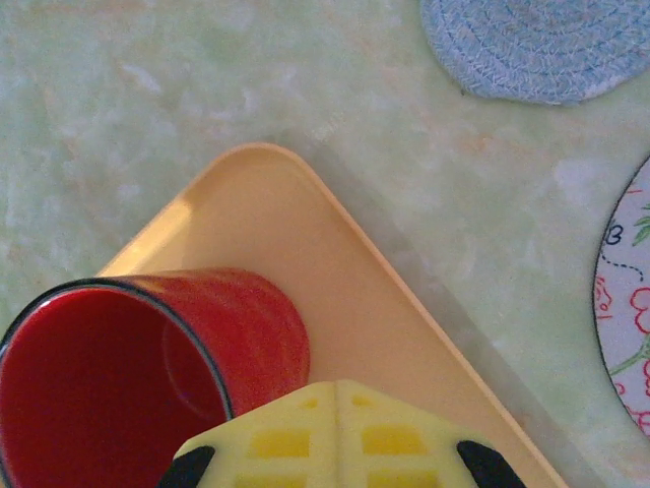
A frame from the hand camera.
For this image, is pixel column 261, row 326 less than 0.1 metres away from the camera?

nope

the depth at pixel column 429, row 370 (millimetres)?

Roughly 175 millimetres from the viewpoint.

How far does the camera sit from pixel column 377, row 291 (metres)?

0.180 metres.

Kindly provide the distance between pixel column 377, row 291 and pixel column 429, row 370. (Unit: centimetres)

Around 4.2 centimetres, point to point.

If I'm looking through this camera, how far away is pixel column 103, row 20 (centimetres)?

Close to 21.7 centimetres.

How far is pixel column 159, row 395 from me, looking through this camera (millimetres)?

Roughly 190 millimetres from the viewpoint.

